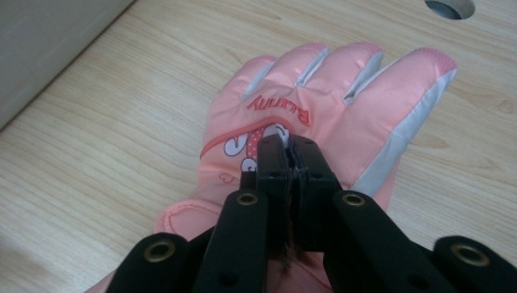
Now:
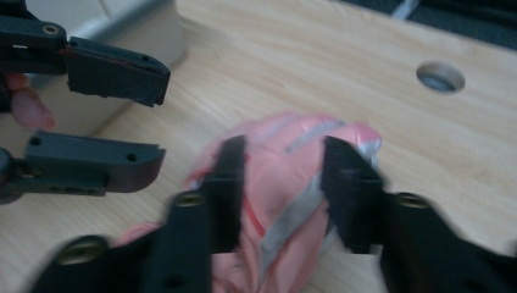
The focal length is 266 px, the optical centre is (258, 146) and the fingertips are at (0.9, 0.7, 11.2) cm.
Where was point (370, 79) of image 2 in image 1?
[376, 8]
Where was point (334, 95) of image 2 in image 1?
[340, 27]
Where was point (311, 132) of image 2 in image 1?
[369, 68]
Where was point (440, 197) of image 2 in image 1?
[466, 131]
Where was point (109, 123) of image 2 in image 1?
[59, 76]
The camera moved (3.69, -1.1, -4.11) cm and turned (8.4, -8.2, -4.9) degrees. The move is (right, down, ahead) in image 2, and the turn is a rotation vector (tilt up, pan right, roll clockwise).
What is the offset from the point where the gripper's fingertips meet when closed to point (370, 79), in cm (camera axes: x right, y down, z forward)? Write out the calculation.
In image 1: (376, 8)
Lens distortion: small
Corrected for the turn = (376, 8) rotated by (-8.4, 8.2, 4.9) degrees = (426, 58)
Parallax in x = 426 - 370 = 56 px
Pixels from centre = 426 - 258 = 168 px
Depth = (focal length * move right - pixels from centre * move ahead) / parallax = (266 * 3.69 - 168 * (-4.11)) / 56 = (981.54 - (-690.48)) / 56 = 1672.02 / 56 = 29.9 cm
Right of the camera = (x - centre x) * depth / focal length = (370 - 258) * 29.9 / 266 = 12.6 cm
Down from the camera = (y - centre y) * depth / focal length = (79 - 146) * 29.9 / 266 = -7.5 cm
Offset = (right, down, depth) - fingertips = (12.6, -7.5, 29.9) - (0.9, 0.7, 11.2) = (11.7, -8.2, 18.7) cm
Between the fingers? no
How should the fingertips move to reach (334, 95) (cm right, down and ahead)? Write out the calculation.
In image 1: (340, 27)
Lens distortion: small
Corrected for the turn = (340, 27) rotated by (-8.4, 8.2, 4.9) degrees = (387, 75)
Parallax in x = 387 - 334 = 53 px
Pixels from centre = 387 - 258 = 129 px
Depth = (focal length * move right - pixels from centre * move ahead) / parallax = (266 * 3.69 - 129 * (-4.11)) / 53 = (981.54 - (-530.19)) / 53 = 1511.73 / 53 = 28.5 cm
Right of the camera = (x - centre x) * depth / focal length = (334 - 258) * 28.5 / 266 = 8.1 cm
Down from the camera = (y - centre y) * depth / focal length = (95 - 146) * 28.5 / 266 = -5.5 cm
Offset = (right, down, depth) - fingertips = (8.1, -5.5, 28.5) - (0.9, 0.7, 11.2) = (7.2, -6.2, 17.3) cm
Between the fingers? no
